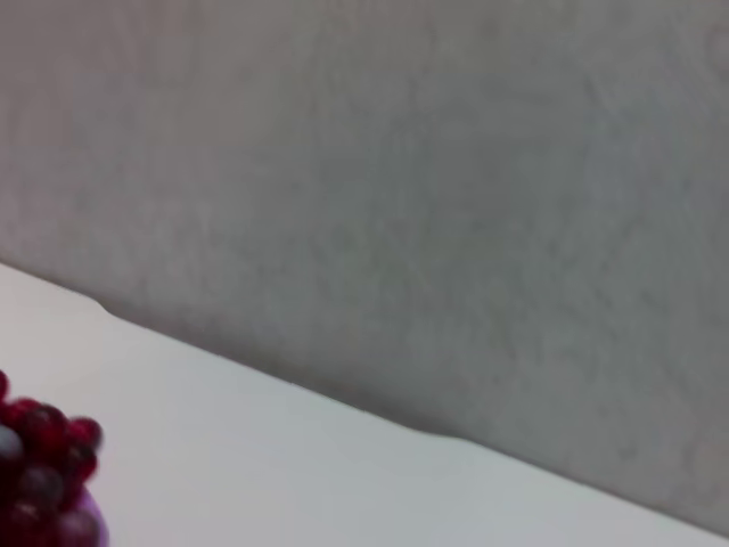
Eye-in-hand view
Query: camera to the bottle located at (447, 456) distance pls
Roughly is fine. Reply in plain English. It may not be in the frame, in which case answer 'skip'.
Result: skip
Query: What's the distance between the spot at (498, 274) and the spot at (31, 304)? Roughly is fine. Reply in plain English.
Result: The distance is about 0.43m.
Query: Find the grey wall and give the pixel. It may not be in the frame, in which case answer 'skip'.
Result: (398, 172)
